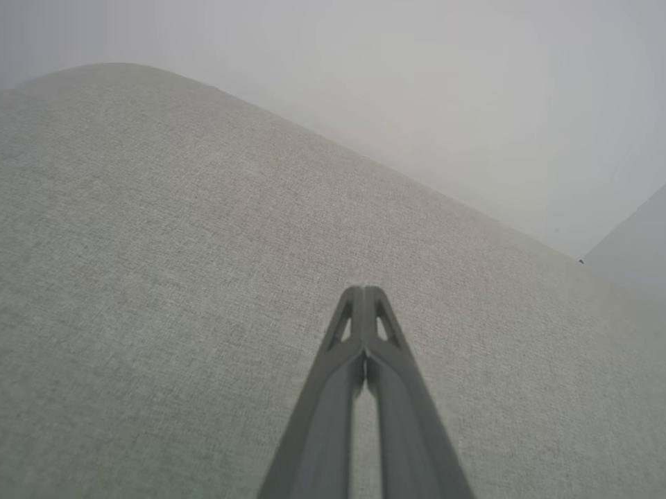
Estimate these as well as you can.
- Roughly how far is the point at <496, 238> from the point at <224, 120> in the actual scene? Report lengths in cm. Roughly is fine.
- About 33 cm
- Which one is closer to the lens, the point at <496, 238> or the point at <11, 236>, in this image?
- The point at <11, 236>
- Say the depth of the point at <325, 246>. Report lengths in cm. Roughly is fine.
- About 27 cm
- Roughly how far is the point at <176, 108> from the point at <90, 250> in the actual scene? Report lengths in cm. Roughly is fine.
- About 21 cm
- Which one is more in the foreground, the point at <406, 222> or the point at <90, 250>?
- The point at <90, 250>
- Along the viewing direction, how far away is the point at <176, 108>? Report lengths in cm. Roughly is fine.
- About 36 cm
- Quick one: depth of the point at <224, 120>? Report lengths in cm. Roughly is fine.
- About 37 cm
